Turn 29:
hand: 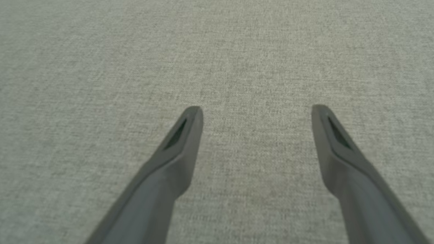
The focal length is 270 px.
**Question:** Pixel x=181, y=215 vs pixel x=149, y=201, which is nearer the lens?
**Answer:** Pixel x=149, y=201.

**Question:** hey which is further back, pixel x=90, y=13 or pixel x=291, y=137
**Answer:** Pixel x=90, y=13.

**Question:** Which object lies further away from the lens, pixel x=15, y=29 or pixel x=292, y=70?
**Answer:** Pixel x=15, y=29.

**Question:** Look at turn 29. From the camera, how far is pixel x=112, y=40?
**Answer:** Approximately 7.6in.

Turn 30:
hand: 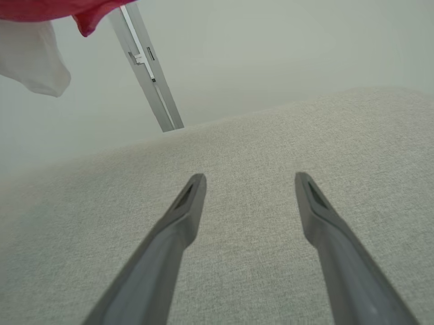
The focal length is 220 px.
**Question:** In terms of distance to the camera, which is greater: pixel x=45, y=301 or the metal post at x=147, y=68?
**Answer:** The metal post at x=147, y=68.

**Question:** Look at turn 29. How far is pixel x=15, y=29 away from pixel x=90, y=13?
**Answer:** Approximately 2.3in.

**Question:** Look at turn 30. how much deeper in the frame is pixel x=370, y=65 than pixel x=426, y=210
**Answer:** Approximately 18.9in.

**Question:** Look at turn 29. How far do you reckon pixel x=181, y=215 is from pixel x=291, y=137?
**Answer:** Approximately 2.2in.

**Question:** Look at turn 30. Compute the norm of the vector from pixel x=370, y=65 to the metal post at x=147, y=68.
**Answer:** Approximately 27.2in.

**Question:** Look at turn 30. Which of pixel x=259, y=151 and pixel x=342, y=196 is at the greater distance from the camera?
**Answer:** Pixel x=259, y=151.

